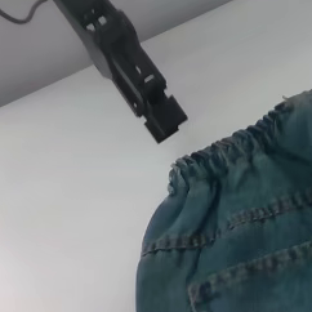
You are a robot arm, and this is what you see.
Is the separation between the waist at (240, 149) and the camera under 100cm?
yes
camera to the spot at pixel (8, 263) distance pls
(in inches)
22.3
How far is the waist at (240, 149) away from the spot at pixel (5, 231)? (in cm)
19.4
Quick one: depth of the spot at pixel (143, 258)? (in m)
0.485
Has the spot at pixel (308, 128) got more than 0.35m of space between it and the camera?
yes
